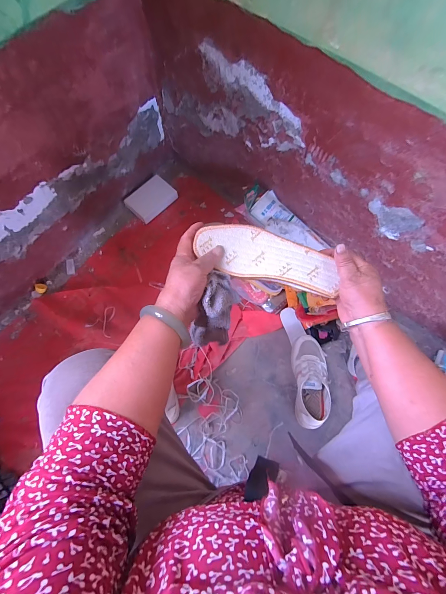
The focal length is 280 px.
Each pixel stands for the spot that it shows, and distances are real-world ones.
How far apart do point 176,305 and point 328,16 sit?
1.631 feet

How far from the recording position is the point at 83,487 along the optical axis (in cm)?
22.8

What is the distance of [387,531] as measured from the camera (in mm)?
233

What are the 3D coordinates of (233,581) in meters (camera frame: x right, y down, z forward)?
(0.007, 0.199, 0.192)

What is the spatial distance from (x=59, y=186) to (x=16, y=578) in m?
0.77

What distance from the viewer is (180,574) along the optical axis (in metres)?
0.20

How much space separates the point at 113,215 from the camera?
94.7 centimetres

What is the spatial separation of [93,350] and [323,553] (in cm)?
31.1

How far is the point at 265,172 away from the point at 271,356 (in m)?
0.53

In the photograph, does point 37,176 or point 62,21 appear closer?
point 62,21

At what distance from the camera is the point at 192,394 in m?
0.78

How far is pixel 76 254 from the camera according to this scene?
2.940 feet

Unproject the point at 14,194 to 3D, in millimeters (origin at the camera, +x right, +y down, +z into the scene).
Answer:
(-480, -236, 635)

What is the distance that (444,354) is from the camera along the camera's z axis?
75.5 cm

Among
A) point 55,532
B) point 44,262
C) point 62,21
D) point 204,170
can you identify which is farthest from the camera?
point 204,170

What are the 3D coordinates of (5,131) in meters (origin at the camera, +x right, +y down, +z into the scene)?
(-0.431, -0.330, 0.547)

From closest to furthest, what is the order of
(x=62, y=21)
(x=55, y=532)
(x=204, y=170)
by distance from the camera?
(x=55, y=532) < (x=62, y=21) < (x=204, y=170)

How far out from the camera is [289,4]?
0.44 metres

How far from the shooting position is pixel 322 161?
618 mm

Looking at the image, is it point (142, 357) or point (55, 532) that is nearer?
point (55, 532)

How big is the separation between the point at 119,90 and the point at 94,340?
668 mm

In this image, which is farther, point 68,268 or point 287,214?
point 68,268

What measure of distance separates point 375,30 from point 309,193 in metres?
0.35
